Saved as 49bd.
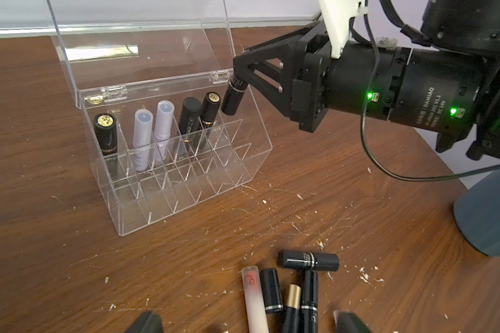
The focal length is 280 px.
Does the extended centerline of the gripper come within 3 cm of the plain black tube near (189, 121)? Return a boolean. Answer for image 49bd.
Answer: False
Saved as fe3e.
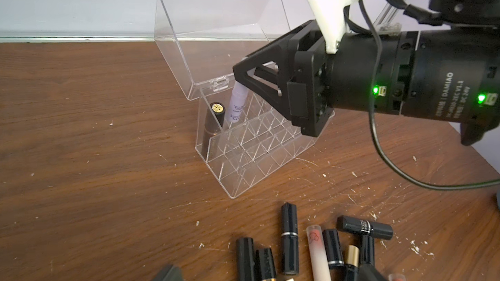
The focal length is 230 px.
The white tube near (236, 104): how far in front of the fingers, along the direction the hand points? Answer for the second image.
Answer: 20.8 cm.
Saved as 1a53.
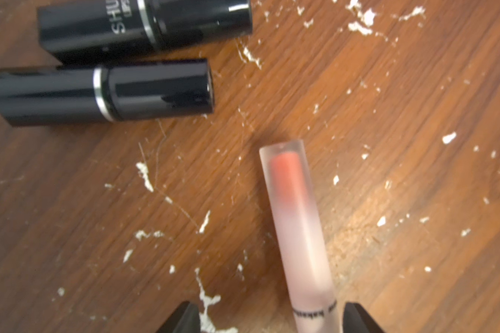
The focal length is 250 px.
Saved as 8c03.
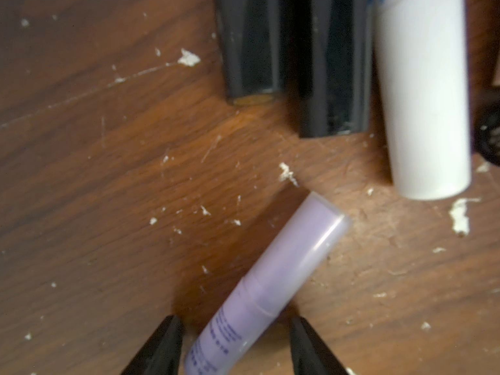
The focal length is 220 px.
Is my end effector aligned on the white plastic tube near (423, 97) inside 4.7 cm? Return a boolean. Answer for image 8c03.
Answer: False
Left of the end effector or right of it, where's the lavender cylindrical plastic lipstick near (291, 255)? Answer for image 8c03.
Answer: Right.
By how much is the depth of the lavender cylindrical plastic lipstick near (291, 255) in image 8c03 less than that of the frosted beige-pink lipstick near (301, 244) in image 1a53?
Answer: 2.9 cm.
